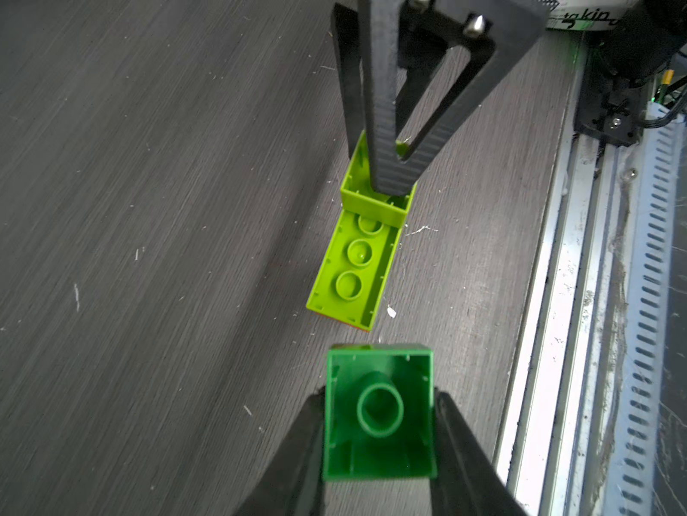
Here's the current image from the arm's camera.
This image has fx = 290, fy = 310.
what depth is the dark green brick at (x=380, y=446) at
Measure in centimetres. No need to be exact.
8 centimetres.
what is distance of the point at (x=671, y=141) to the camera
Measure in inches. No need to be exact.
11 inches.
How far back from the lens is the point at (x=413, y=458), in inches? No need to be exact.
3 inches.
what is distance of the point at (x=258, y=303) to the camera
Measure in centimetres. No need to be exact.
26 centimetres.
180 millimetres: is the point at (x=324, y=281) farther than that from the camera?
No.
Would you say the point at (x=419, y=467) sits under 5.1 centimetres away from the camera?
No.
